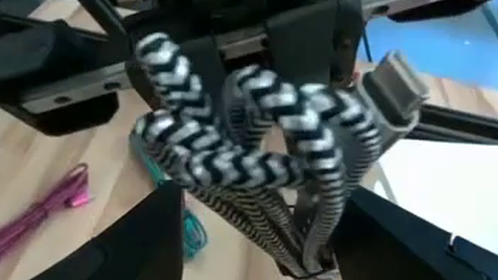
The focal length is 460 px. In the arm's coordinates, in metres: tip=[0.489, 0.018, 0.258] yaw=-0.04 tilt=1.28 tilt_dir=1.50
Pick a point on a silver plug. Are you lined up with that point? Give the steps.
Silver plug: pixel (394, 88)
Where the gripper would land if it went straight down: below the image
Offset right in the image: about 0.013 m
Offset up in the image: about -0.011 m, after correcting for the viewing angle (in raw pixels, the point is above the landing spot)
Image right, in the arm's axes = (cos(yaw), sin(yaw)) = (cos(-0.04), sin(-0.04)) = (0.999, -0.040)
Image up, in the arm's axes = (-sin(yaw), cos(yaw)) = (0.040, 0.999)
Move = offset right * image right + offset up * image up = 0.013 * (0.999, -0.040) + (-0.011) * (0.040, 0.999) = (0.013, -0.012) m
Goal = tip + move = (0.489, 0.018) + (0.013, -0.012) = (0.502, 0.006) m
Length of the move = sqrt(0.013^2 + (-0.012)^2) = 0.018 m
Lined up (within 0.02 m)? 0.018 < 0.02, so yes
